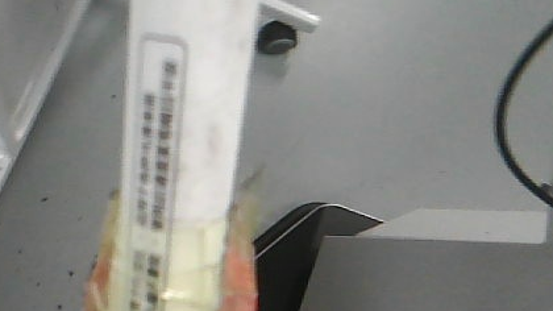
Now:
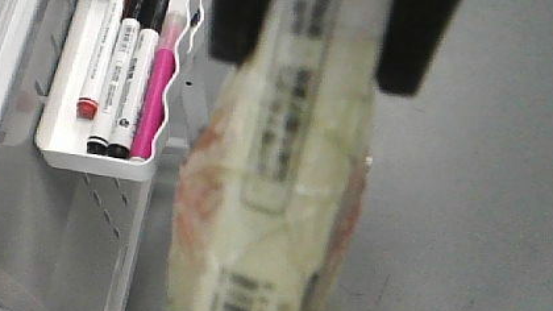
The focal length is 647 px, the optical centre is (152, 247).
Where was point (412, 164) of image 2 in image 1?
[349, 39]
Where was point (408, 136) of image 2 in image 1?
[354, 10]
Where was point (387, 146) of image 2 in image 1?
[331, 15]
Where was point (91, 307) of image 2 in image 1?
[15, 75]
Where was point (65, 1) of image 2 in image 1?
out of view
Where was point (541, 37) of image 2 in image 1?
out of view
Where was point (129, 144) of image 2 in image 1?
out of view
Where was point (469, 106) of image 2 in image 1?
out of view
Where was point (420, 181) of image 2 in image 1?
[351, 58]
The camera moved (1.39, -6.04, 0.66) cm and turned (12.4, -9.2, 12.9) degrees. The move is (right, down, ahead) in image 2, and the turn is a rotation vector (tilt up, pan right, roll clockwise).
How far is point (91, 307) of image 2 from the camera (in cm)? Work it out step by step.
Same point in image 1: (15, 75)
Lens distortion: small
With the camera's turn undone = (15, 75) rotated by (-12.4, 9.2, -12.9) degrees = (105, 242)
Disparity in y = 242 − 307 = -65 px
Pixels from centre = 242 − 247 = -5 px
Depth = (focal length × move down − pixels from centre × move ahead) ÷ disparity = (647 × (-6.04) − (-5) × 0.66) ÷ (-65) = (-3907.88 − (-3.3)) ÷ (-65) = -3904.58 ÷ (-65) = 60.1 cm
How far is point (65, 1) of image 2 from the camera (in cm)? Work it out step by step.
Same point in image 1: out of view, so can't triangulate
Depth ≈ 46.4 cm
